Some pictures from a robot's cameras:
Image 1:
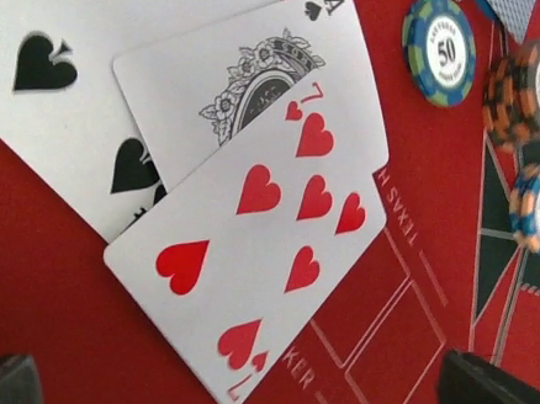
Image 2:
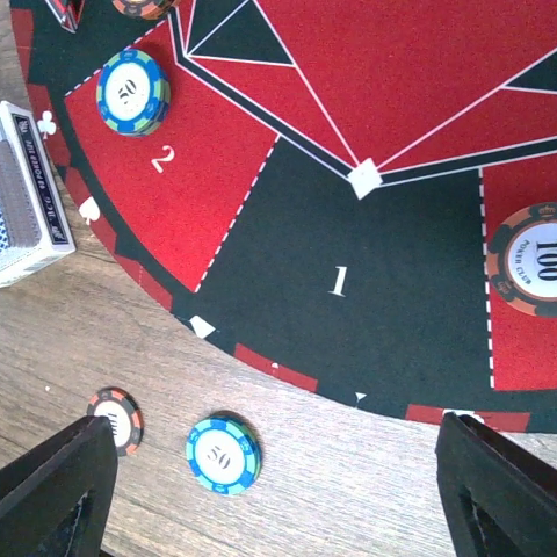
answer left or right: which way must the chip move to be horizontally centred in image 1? Left.
